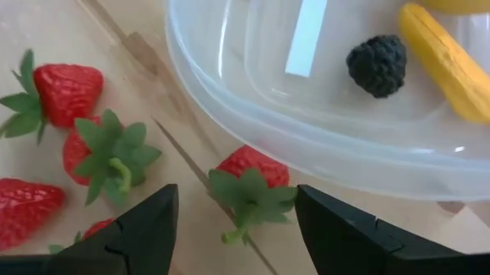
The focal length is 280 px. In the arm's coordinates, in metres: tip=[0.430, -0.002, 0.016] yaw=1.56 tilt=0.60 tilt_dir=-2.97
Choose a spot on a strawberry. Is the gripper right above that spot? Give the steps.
Strawberry: pixel (249, 177)
Going straight down, the gripper lands at: (245, 197)
Offset right in the image: about 0.002 m
Offset up in the image: about 0.008 m
Image right, in the arm's axes = (cos(yaw), sin(yaw)) = (cos(1.56), sin(1.56)) = (0.011, 1.000)
Image up, in the arm's axes = (-sin(yaw), cos(yaw)) = (-1.000, 0.011)
Move = offset right * image right + offset up * image up = 0.002 * (0.011, 1.000) + 0.008 * (-1.000, 0.011) = (-0.008, 0.002) m
New position = tip + move = (0.430, -0.002) + (-0.008, 0.002) = (0.422, 0.000) m
Length of the move = sqrt((-0.008)^2 + 0.002^2) = 0.008 m
Lined up (within 0.02 m)? 0.008 < 0.02, so yes
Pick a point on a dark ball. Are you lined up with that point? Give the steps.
Dark ball: pixel (376, 64)
Going straight down, the gripper lands at: (245, 197)
Offset right in the image: about 0.055 m
Offset up in the image: about 0.055 m
Image right, in the arm's axes = (cos(yaw), sin(yaw)) = (cos(1.56), sin(1.56)) = (0.011, 1.000)
Image up, in the arm's axes = (-sin(yaw), cos(yaw)) = (-1.000, 0.011)
Move = offset right * image right + offset up * image up = 0.055 * (0.011, 1.000) + 0.055 * (-1.000, 0.011) = (-0.054, 0.056) m
New position = tip + move = (0.430, -0.002) + (-0.054, 0.056) = (0.376, 0.054) m
Length of the move = sqrt((-0.054)^2 + 0.056^2) = 0.078 m
Lined up (within 0.02 m)? 0.078 >= 0.02, so no
